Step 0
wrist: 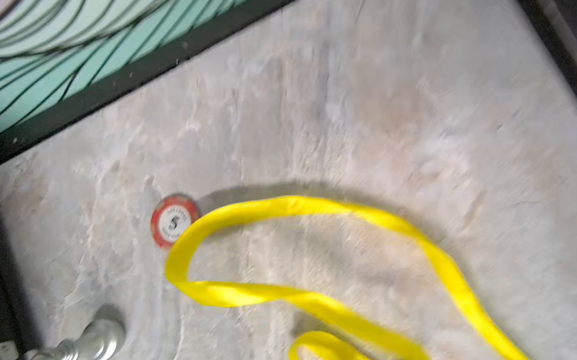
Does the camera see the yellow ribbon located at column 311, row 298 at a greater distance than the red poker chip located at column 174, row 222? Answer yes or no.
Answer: No.
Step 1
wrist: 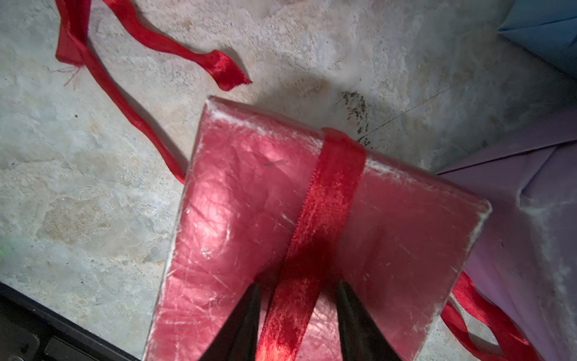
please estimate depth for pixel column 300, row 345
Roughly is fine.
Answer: About 10 centimeters.
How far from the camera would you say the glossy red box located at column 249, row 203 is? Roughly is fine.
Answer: About 9 centimeters.
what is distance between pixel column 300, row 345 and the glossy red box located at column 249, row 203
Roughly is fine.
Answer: About 7 centimeters.
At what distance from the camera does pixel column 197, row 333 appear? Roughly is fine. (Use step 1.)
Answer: About 10 centimeters.
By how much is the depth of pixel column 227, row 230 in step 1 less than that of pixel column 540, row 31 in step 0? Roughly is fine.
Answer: 14 centimeters.
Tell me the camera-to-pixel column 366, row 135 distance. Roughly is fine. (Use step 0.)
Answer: About 24 centimeters.
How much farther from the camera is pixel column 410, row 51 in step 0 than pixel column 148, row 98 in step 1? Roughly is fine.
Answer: 9 centimeters.
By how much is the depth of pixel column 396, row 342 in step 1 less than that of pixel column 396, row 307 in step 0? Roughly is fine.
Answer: 11 centimeters.
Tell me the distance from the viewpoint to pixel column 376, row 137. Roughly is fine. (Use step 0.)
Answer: About 24 centimeters.
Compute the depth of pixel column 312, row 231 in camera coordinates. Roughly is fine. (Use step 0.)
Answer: About 23 centimeters.
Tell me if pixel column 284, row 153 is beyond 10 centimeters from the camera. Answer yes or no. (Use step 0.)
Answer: Yes.
